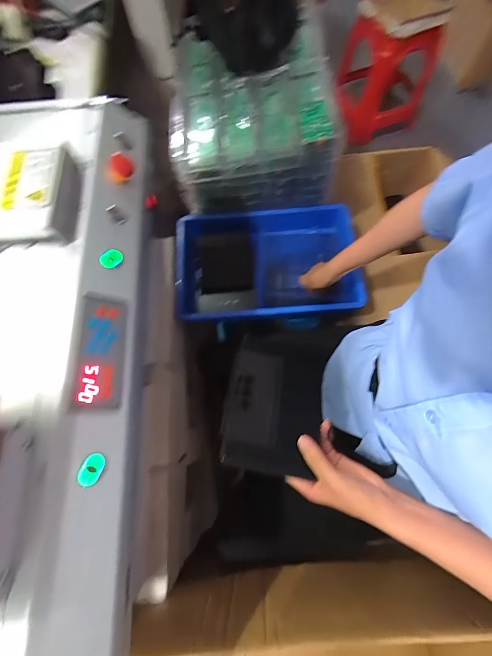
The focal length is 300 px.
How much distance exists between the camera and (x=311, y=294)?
67.0cm

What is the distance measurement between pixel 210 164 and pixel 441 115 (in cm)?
132.2

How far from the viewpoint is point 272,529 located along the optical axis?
57.8 cm

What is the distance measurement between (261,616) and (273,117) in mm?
873

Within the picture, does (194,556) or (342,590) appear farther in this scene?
(194,556)

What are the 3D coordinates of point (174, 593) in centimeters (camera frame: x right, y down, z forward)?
(-12.0, 44.6, 50.5)

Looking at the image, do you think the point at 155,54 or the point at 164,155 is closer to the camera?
the point at 155,54

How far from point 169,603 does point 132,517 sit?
0.302m

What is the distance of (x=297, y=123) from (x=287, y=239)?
10.12 inches

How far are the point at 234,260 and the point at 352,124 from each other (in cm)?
107.0

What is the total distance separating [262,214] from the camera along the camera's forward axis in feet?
2.501

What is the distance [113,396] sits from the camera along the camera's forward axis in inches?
11.47

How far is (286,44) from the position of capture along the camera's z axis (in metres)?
0.679

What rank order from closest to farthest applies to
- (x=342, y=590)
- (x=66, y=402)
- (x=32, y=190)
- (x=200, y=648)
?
(x=66, y=402) → (x=32, y=190) → (x=200, y=648) → (x=342, y=590)

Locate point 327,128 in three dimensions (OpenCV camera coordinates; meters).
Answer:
(0.163, -0.399, 0.600)

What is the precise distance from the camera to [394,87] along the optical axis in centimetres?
138.3

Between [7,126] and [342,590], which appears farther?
[342,590]

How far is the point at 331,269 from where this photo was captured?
585 mm

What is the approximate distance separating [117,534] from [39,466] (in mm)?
108

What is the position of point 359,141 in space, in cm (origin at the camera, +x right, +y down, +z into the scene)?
(56.1, -92.4, 148.5)

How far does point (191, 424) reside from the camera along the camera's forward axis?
2.573 feet

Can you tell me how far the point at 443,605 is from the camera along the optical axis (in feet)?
1.462

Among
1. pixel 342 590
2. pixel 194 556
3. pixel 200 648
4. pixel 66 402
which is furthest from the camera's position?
pixel 194 556
